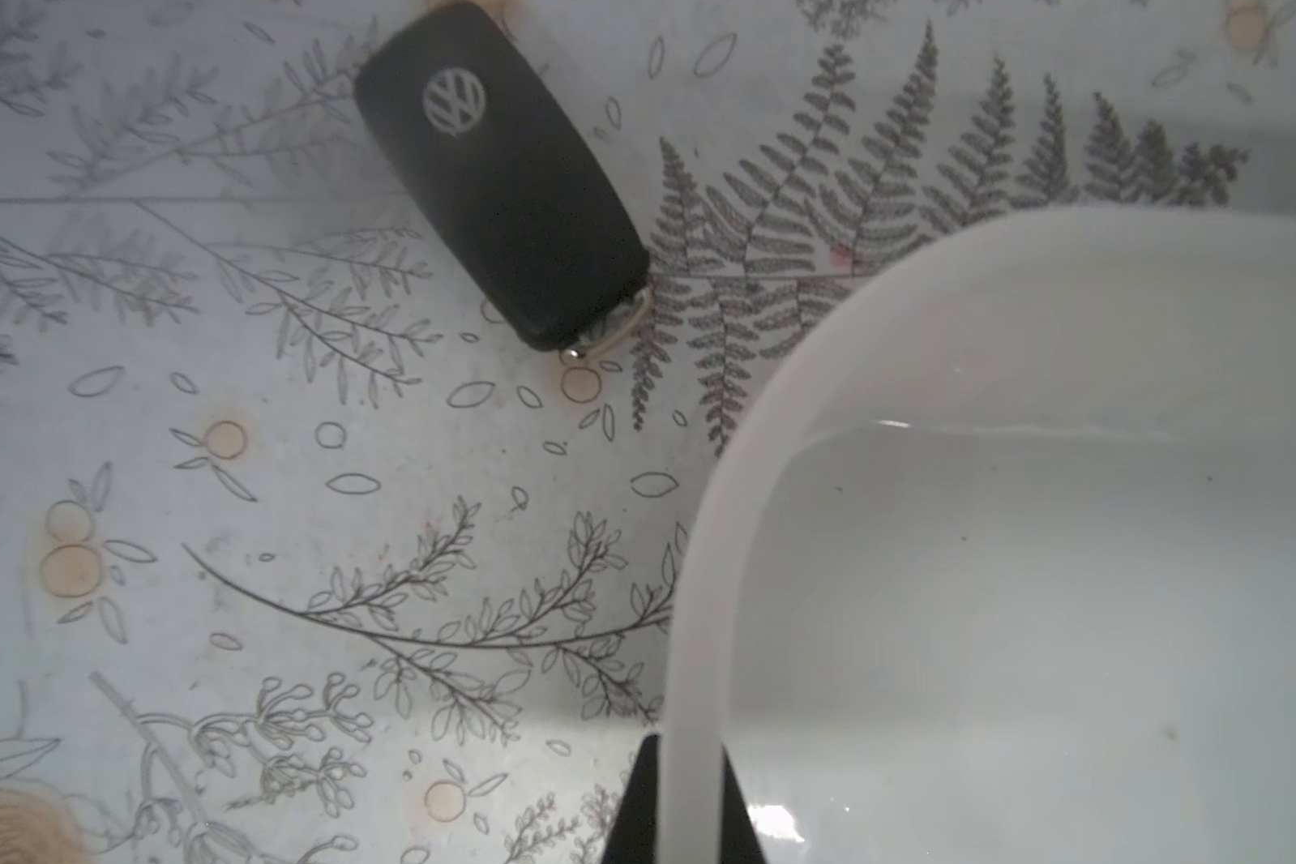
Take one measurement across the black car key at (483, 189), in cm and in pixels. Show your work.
True size ≈ 3.3 cm
Edge pixels: (433, 225), (573, 126)
Apparent size = √((573 - 433)² + (225 - 126)²) = 171 px
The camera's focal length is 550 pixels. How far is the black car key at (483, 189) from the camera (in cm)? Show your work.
Distance = focal length × true size / apparent size = 550 × 3.3 / 171 = 10.6 cm
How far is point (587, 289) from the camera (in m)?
0.110
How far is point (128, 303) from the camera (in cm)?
11.9
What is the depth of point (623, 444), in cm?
12.5
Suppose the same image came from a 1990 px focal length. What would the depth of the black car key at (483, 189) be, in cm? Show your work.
Distance = focal length × true size / apparent size = 1990 × 3.3 / 171 = 38.4 cm
